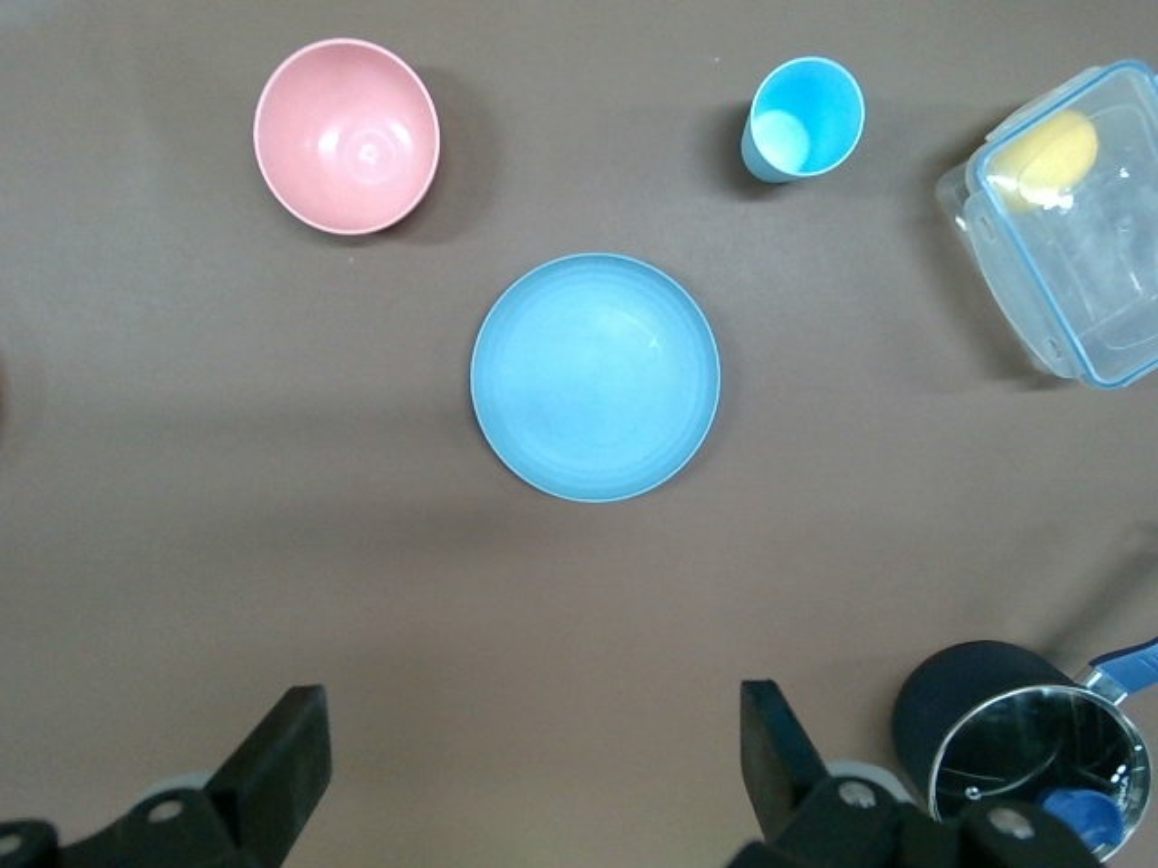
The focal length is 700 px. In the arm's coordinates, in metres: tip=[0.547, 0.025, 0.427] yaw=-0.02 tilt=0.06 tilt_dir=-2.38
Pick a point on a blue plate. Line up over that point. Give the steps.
Blue plate: pixel (597, 360)
Spot straight below the gripper: (586, 428)
Offset right in the image ≈ 0.009 m
Offset up in the image ≈ 0.056 m
Image right, in the arm's axes = (cos(yaw), sin(yaw)) = (cos(-0.02), sin(-0.02)) = (1.000, -0.020)
Image up, in the arm's axes = (-sin(yaw), cos(yaw)) = (0.020, 1.000)
Move = offset right · image right + offset up · image up = 0.009 · (1.000, -0.020) + 0.056 · (0.020, 1.000) = (0.010, 0.056) m
New position = tip + move = (0.547, 0.025) + (0.010, 0.056) = (0.557, 0.081) m
Length of the move = √(0.010² + 0.056²) = 0.057 m
Lined up before moving (within 0.02 m)? 0.057 ≥ 0.02, so no
